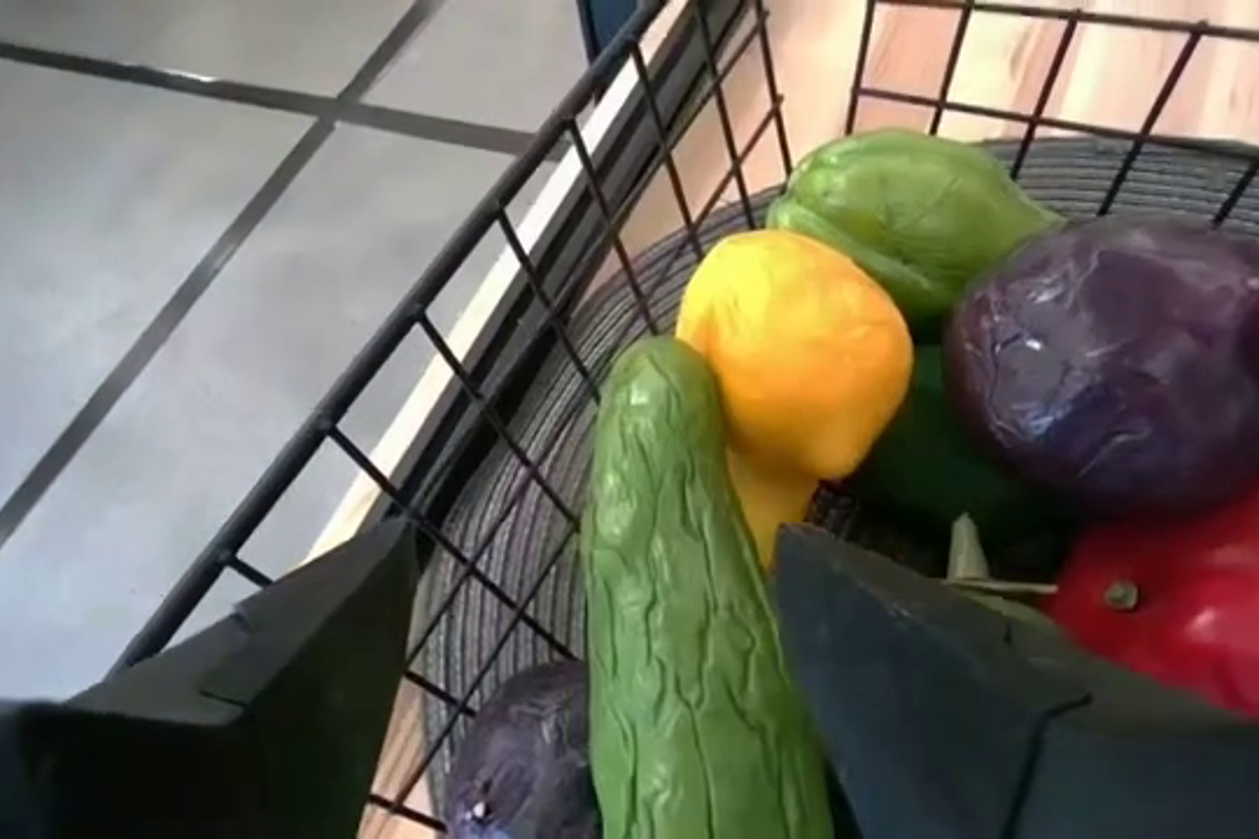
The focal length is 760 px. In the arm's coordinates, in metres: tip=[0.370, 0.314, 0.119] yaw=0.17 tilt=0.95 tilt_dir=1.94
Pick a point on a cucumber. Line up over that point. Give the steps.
Cucumber: pixel (709, 770)
Going straight down, the gripper lands at: (650, 636)
Gap right in the picture ≈ 0.008 m
Gap up in the picture ≈ -0.024 m
Picture right, in the arm's axes = (cos(yaw), sin(yaw)) = (cos(0.17), sin(0.17)) = (0.986, 0.169)
Picture up, in the arm's axes = (-sin(yaw), cos(yaw)) = (-0.169, 0.986)
Move = gap right × picture right + gap up × picture up = 0.008 × (0.986, 0.169) + (-0.024) × (-0.169, 0.986) = (0.012, -0.022) m
New position = tip + move = (0.370, 0.314) + (0.012, -0.022) = (0.382, 0.292) m
Distance to move = √(0.012² + (-0.022)²) = 0.025 m
Lined up already (within 0.02 m)? 0.025 ≥ 0.02, so no
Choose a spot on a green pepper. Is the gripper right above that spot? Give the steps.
Green pepper: pixel (901, 196)
Going straight down, the gripper lands at: (650, 636)
Gap right in the picture ≈ 0.074 m
Gap up in the picture ≈ 0.116 m
Picture right, in the arm's axes = (cos(yaw), sin(yaw)) = (cos(0.17), sin(0.17)) = (0.986, 0.169)
Picture up, in the arm's axes = (-sin(yaw), cos(yaw)) = (-0.169, 0.986)
Move = gap right × picture right + gap up × picture up = 0.074 × (0.986, 0.169) + 0.116 × (-0.169, 0.986) = (0.053, 0.127) m
New position = tip + move = (0.370, 0.314) + (0.053, 0.127) = (0.423, 0.441) m
Distance to move = √(0.053² + 0.127²) = 0.138 m
Lined up (within 0.02 m)? 0.138 ≥ 0.02, so no
